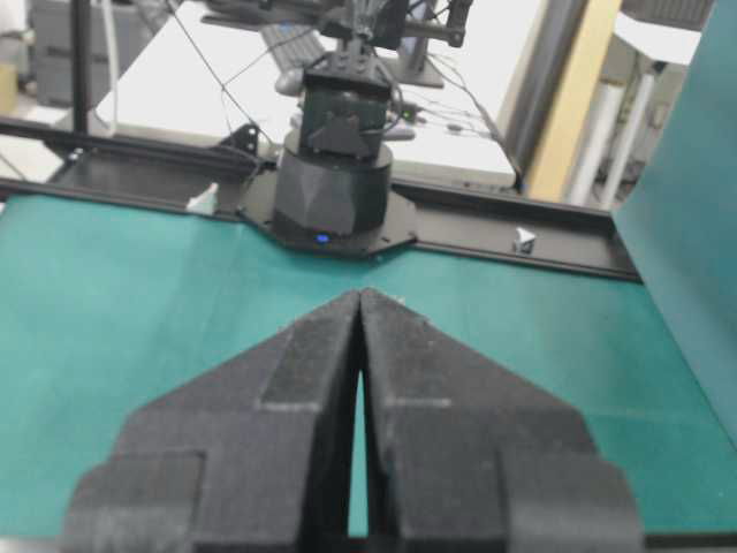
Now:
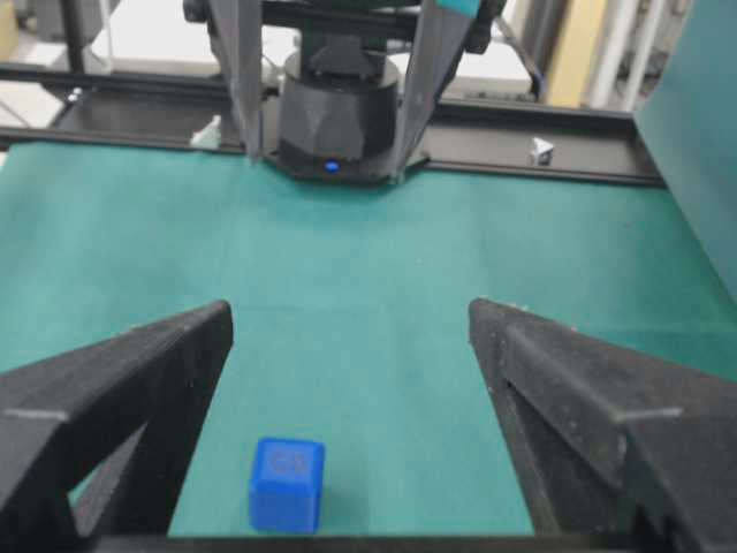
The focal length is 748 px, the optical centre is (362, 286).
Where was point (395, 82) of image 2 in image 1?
[388, 164]
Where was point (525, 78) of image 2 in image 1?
[509, 173]
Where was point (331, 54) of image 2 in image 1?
[329, 134]
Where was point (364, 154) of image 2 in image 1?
[354, 230]
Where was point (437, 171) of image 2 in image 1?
[423, 251]
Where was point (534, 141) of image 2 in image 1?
[517, 230]
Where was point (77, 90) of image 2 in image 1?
[78, 150]
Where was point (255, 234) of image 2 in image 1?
[243, 298]
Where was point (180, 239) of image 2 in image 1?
[170, 297]
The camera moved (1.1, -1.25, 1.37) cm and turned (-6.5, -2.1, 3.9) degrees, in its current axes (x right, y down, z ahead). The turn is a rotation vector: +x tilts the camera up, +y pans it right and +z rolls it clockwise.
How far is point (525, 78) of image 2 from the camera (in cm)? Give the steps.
In image 1: (509, 173)
Lens distortion: small
With the camera's turn undone = (509, 173) rotated by (6.5, 2.1, -3.9) degrees = (530, 72)
Parallax in y = 72 − 78 = -6 px, too small to triangulate
Estimated depth ≈ 105.2 cm
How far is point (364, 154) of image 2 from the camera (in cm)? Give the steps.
In image 1: (354, 230)
Lens distortion: small
With the camera's turn undone = (354, 230) rotated by (6.5, 2.1, -3.9) degrees = (375, 143)
Parallax in x = 375 − 364 = 11 px
Pixels from centre = 375 − 362 = 13 px
Depth = (focal length × move right − pixels from centre × move ahead) ÷ parallax = (748 × 1.1 − 13 × 1.37) ÷ 11 = (822.8 − 17.81) ÷ 11 = 804.99 ÷ 11 = 73.2 cm
